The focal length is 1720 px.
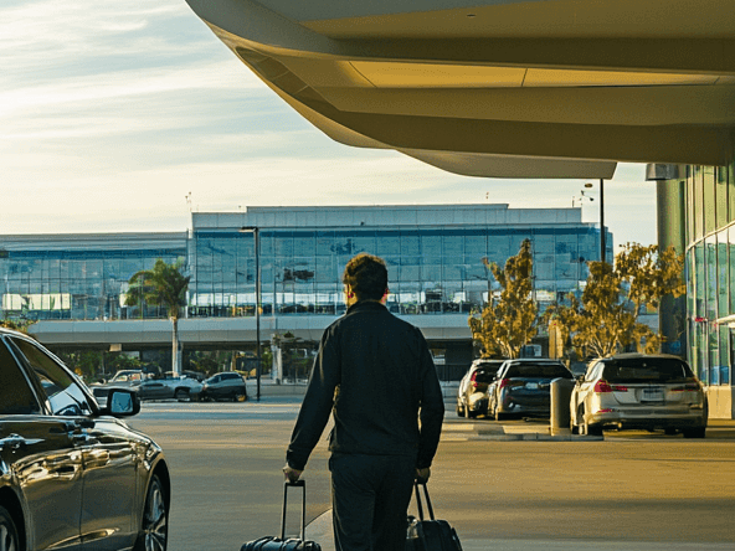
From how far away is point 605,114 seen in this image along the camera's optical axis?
37.4 meters

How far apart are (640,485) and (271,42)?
10.9m

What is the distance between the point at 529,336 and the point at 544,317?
339 cm

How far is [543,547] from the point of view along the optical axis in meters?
12.1

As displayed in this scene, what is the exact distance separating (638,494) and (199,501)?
445cm

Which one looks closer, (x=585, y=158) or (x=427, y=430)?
(x=427, y=430)

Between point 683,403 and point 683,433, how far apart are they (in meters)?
1.15

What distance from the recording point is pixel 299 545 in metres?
7.16

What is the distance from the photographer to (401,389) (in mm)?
7275

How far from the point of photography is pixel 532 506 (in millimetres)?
15872

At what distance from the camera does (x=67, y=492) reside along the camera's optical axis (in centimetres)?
854

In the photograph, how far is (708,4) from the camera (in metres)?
25.4

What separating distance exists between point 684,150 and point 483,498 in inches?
1056

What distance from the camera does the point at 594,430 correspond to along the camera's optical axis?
33.4 metres

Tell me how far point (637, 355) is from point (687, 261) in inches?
823

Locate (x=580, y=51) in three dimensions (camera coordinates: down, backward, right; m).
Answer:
(-3.61, -28.18, 3.42)

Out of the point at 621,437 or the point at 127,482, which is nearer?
the point at 127,482

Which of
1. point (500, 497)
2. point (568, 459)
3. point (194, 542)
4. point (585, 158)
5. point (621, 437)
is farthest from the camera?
point (585, 158)

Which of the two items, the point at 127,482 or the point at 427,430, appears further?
the point at 127,482

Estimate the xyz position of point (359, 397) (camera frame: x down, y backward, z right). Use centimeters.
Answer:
(51, -723, -3)

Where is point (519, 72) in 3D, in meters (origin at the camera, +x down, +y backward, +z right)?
(-3.57, -30.64, 2.66)

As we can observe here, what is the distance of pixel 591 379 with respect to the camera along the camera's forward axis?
109 feet

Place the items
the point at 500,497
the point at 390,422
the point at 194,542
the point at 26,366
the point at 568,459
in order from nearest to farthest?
1. the point at 390,422
2. the point at 26,366
3. the point at 194,542
4. the point at 500,497
5. the point at 568,459
